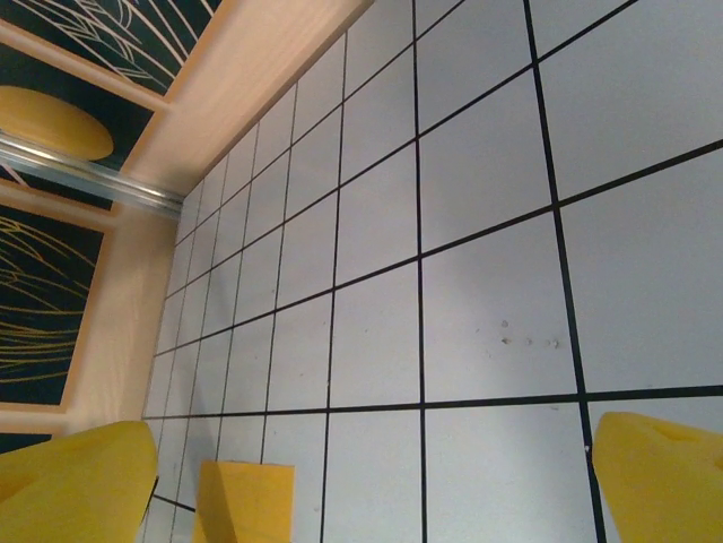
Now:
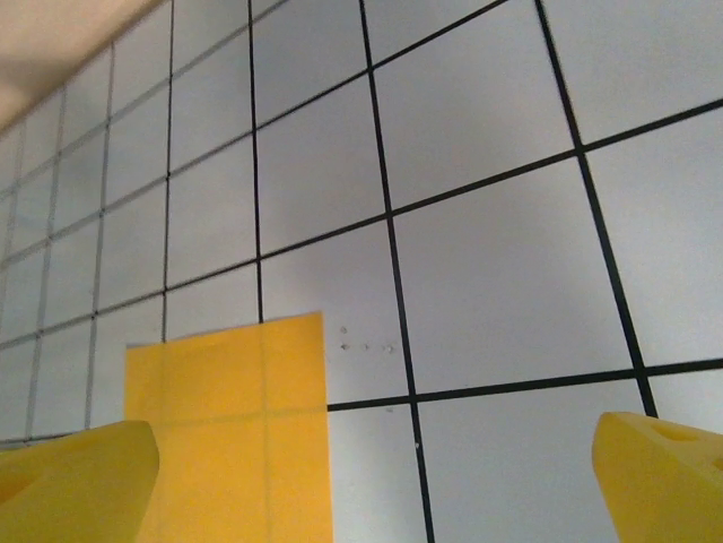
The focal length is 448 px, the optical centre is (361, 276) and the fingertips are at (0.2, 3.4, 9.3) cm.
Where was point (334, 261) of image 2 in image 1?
[496, 256]
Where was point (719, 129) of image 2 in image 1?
out of view
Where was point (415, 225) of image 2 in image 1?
[585, 214]
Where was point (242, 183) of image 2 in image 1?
[405, 188]
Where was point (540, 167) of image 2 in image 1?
out of view
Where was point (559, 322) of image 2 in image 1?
out of view
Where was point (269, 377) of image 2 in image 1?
[427, 368]
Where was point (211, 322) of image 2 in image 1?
[375, 317]
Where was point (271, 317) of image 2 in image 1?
[431, 311]
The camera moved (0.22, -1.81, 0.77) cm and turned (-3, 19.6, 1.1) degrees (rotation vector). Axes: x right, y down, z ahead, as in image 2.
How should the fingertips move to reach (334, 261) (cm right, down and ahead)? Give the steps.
Same point in image 1: (496, 256)
Lens distortion: small
Corrected for the turn = (496, 256) rotated by (3, -19.6, -1.1) degrees = (338, 232)
Disparity in y = 232 - 261 = -29 px
Pixels from centre = 232 - 276 = -44 px
Depth = (focal length × move down - pixels from centre × move ahead) / disparity = (448 × (-1.81) - (-44) × 0.77) / (-29) = (-810.88 - (-33.88)) / (-29) = -777 / (-29) = 26.8 cm
Right of the camera = (x - centre x) × depth / focal length = (334 - 361) × 26.8 / 448 = -1.6 cm
Down from the camera = (y - centre y) × depth / focal length = (261 - 276) × 26.8 / 448 = -0.9 cm
From the fingertips = (right, down, depth) - fingertips = (-1.6, -0.9, 26.8) - (0.2, 3.4, 9.3) = (-1.8, -4.3, 17.5) cm
Between the fingers? no
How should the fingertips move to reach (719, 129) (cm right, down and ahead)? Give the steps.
Same point in image 1: out of view, so can't triangulate
Estimated depth ≈ 17.7 cm
Right of the camera ≈ 14.3 cm
Down from the camera ≈ -5.9 cm
From the fingertips = (right, down, depth) - fingertips = (14.3, -5.9, 17.7) - (0.2, 3.4, 9.3) = (14.1, -9.3, 8.4) cm
Between the fingers? no
